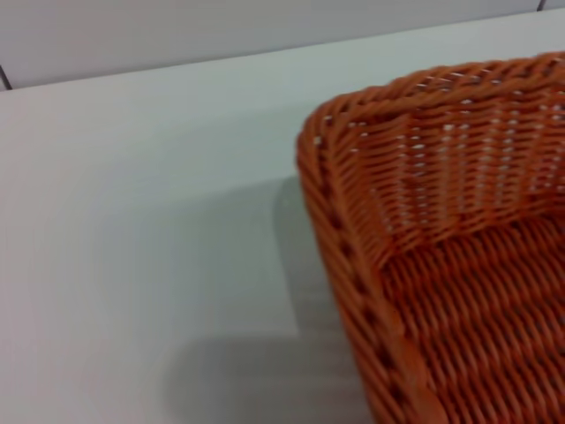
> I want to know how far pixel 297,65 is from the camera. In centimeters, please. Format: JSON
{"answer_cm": 41.3}
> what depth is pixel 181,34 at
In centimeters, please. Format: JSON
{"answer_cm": 39.1}
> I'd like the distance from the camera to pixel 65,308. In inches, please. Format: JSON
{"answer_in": 11.6}
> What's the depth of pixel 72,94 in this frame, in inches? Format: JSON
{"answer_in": 15.6}
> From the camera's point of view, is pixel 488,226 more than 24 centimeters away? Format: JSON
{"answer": true}
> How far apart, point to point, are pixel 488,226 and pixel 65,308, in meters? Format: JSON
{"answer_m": 0.241}
